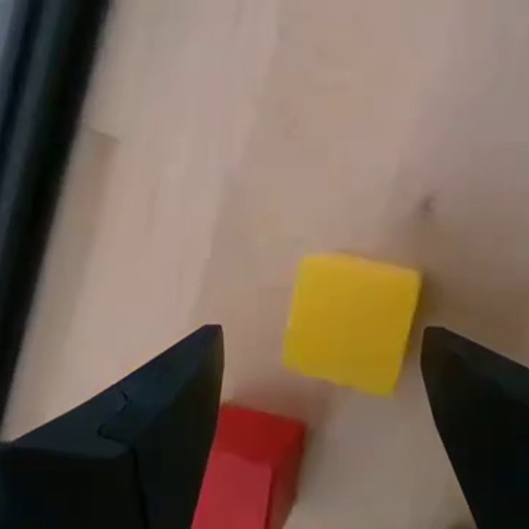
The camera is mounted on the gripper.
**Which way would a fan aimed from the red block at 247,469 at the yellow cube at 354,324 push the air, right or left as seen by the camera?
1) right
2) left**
1)

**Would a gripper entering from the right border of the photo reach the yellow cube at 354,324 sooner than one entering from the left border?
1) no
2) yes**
2)

